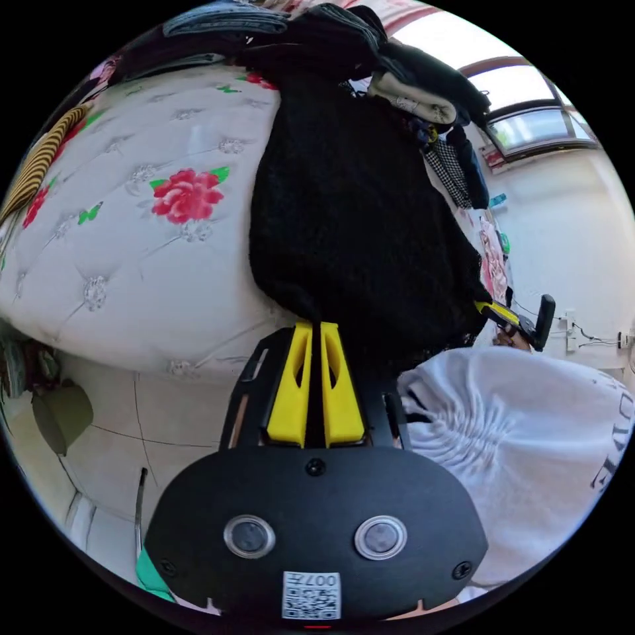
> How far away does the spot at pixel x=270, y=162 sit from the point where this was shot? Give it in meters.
0.173 m
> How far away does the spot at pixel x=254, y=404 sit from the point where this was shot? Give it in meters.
0.070 m
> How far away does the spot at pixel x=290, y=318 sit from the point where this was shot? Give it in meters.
0.186 m
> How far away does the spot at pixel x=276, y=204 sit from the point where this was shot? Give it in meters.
0.180 m
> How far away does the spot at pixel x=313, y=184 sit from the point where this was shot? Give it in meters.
0.196 m
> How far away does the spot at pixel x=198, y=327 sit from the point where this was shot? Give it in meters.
0.147 m
